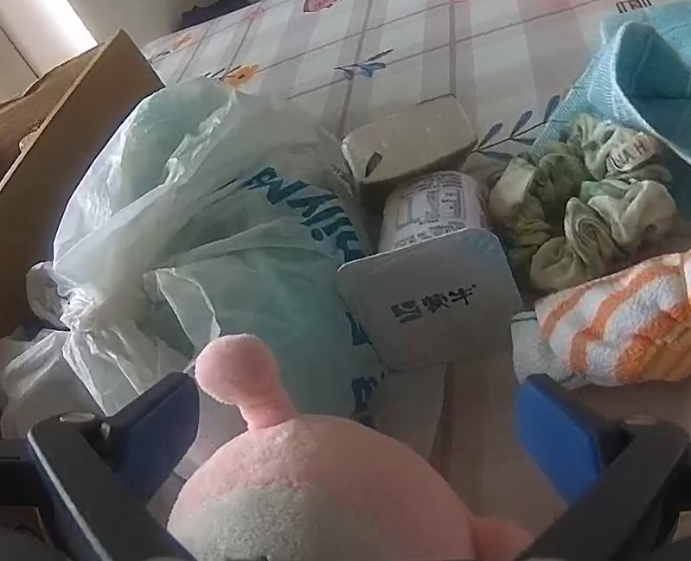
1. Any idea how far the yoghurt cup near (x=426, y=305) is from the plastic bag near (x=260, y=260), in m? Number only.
0.066
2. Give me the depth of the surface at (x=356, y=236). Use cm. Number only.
26.9
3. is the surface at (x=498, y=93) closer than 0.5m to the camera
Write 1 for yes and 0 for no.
1
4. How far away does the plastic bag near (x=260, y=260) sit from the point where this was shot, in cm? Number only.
24.8
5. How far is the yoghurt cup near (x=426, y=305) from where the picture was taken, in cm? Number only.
24.8
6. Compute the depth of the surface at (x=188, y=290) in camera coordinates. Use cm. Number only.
23.6
